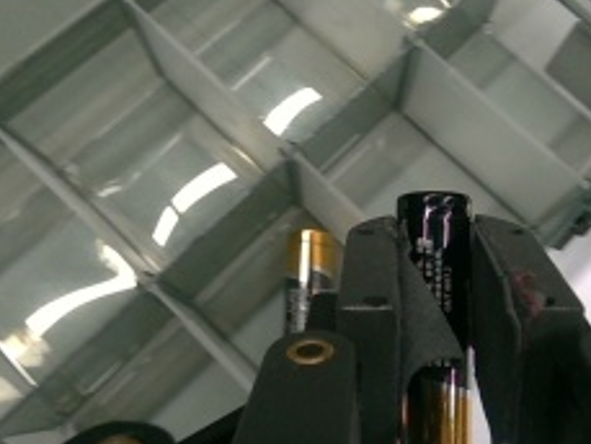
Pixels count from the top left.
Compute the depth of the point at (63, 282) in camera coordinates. 7.2in
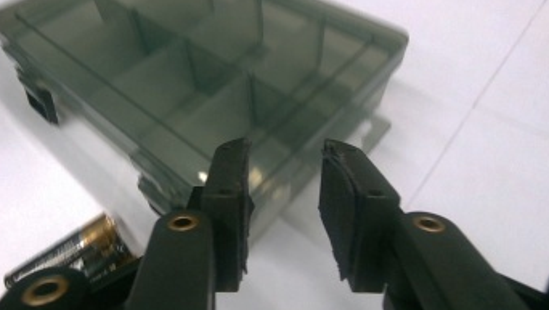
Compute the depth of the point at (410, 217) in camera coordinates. 2.9in
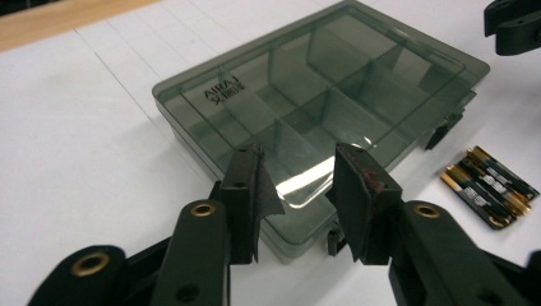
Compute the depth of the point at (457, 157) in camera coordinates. 8.5in
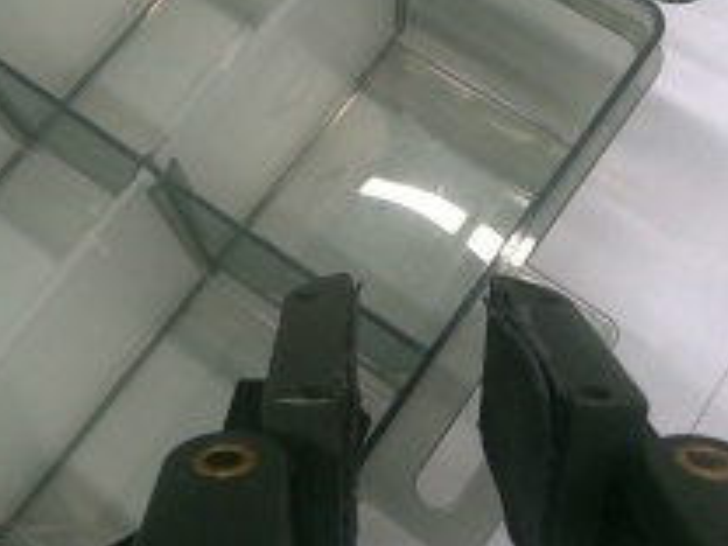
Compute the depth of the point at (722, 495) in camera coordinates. 2.5in
